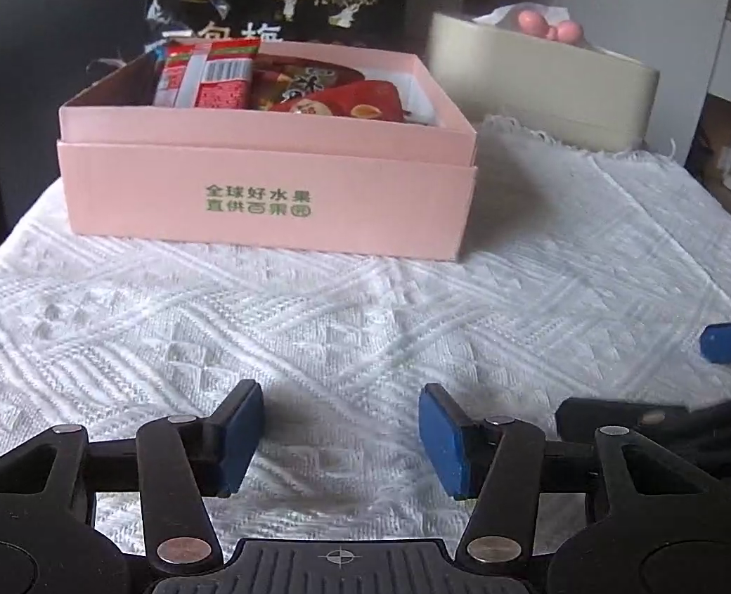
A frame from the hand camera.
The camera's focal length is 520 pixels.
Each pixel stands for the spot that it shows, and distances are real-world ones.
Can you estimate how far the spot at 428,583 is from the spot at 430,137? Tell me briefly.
Around 19.7 centimetres, point to point.
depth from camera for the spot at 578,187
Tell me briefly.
About 37.9 centimetres from the camera.
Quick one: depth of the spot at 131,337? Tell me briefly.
The depth is 17.7 centimetres.
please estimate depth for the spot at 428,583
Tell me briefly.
The spot at 428,583 sits about 5.8 centimetres away.
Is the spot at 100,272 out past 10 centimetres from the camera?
Yes.
